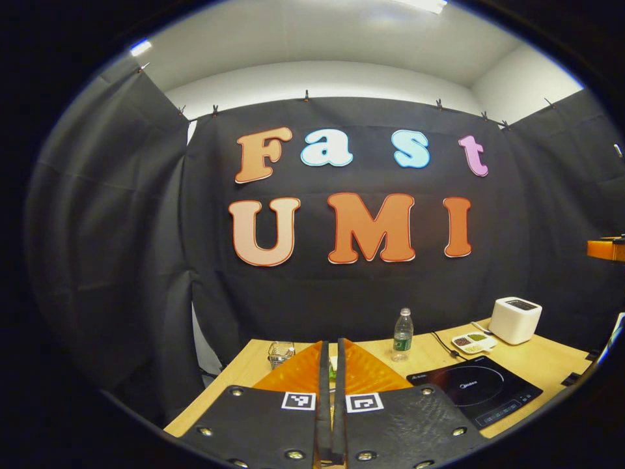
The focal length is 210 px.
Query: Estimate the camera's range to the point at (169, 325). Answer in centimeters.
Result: Somewhere near 64.4 cm.
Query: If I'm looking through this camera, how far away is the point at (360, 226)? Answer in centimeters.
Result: Close to 78.6 cm.
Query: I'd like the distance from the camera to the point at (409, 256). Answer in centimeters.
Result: Approximately 76.2 cm.
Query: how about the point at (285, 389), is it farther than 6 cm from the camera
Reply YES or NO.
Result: YES
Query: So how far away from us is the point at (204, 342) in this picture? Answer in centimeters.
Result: It's about 78.9 cm away.
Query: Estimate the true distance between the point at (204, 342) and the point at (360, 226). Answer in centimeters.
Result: Close to 96.2 cm.
